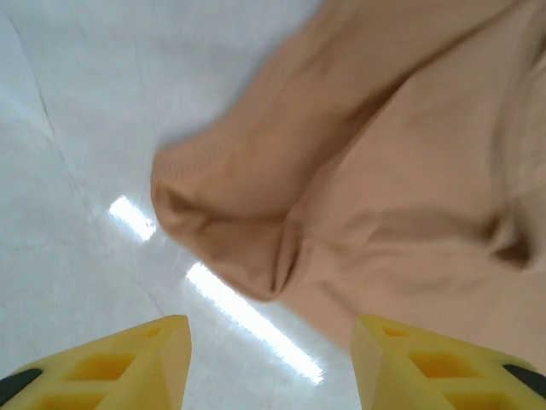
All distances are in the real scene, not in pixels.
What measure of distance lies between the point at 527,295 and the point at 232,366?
17.4cm

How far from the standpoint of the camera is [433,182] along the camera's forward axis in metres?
0.166

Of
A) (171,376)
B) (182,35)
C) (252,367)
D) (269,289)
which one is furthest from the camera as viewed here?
(252,367)

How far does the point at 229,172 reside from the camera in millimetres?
166

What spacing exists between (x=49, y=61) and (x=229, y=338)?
0.552 feet

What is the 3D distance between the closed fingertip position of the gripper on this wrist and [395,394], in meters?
0.037

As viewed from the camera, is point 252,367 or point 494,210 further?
point 252,367

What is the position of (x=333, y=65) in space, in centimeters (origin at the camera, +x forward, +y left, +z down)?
(15.1, -3.0, -6.4)

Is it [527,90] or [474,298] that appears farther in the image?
[474,298]

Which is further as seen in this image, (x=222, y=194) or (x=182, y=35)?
(x=222, y=194)

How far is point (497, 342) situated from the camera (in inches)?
7.66

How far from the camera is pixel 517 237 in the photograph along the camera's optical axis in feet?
0.573

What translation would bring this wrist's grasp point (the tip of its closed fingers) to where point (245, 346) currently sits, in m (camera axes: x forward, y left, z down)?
(0.104, 0.014, 0.047)

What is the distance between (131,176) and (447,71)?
0.158 meters

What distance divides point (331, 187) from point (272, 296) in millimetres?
62

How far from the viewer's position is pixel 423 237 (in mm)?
175

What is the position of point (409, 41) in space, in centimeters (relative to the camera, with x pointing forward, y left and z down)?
(14.8, -6.3, -7.3)

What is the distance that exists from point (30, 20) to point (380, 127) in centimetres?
16.4

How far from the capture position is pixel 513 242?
0.175m

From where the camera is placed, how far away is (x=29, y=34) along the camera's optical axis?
14.8 centimetres

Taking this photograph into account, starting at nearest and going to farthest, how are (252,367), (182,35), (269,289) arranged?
(182,35) → (269,289) → (252,367)

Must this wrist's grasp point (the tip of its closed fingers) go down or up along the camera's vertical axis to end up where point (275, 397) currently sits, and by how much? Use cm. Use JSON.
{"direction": "down", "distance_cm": 8.4}

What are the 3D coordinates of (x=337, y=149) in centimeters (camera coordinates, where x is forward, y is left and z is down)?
(16.2, -3.3, -2.8)

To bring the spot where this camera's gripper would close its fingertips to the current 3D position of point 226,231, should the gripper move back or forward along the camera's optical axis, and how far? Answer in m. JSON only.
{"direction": "forward", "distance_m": 0.078}

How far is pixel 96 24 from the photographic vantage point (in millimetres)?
146

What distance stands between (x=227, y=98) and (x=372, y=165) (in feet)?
0.252

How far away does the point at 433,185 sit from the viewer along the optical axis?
0.548 feet
